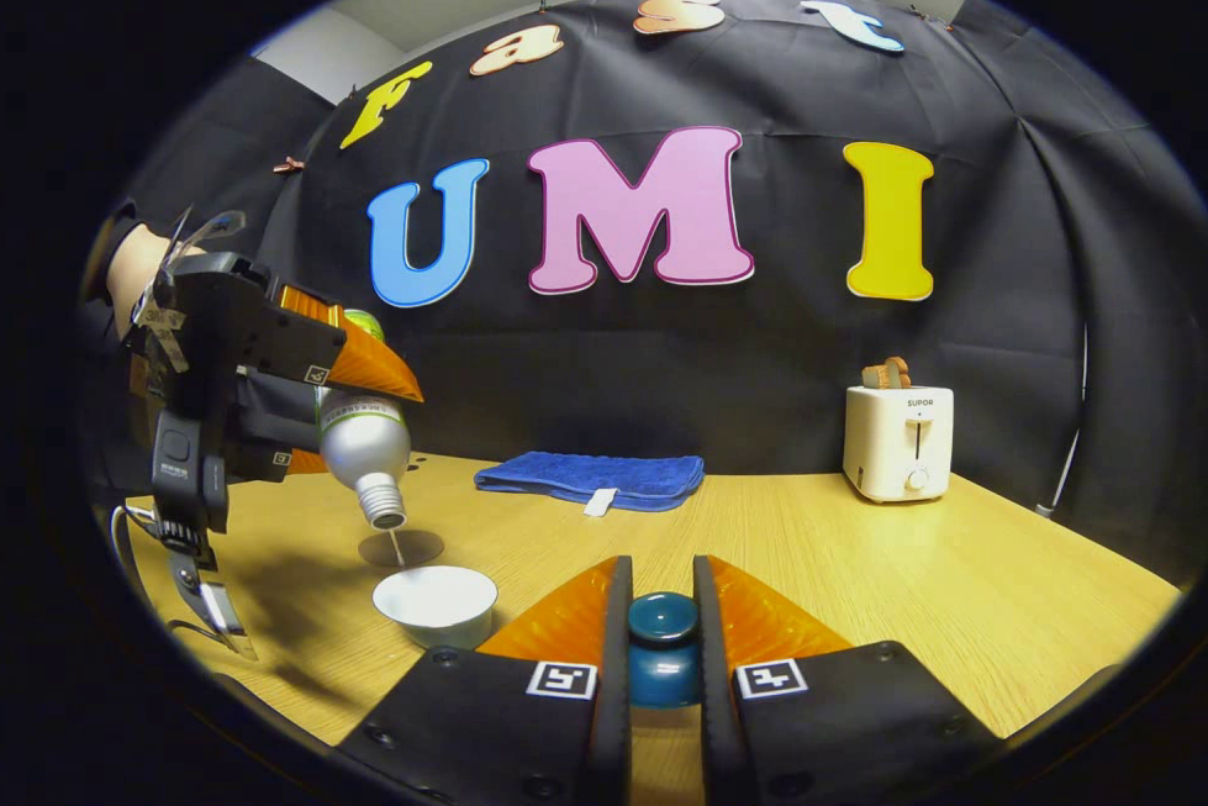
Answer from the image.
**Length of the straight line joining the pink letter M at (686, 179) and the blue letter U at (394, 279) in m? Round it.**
0.62 metres

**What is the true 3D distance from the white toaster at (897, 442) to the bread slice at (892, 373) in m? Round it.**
0.14 metres

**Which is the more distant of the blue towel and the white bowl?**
the blue towel

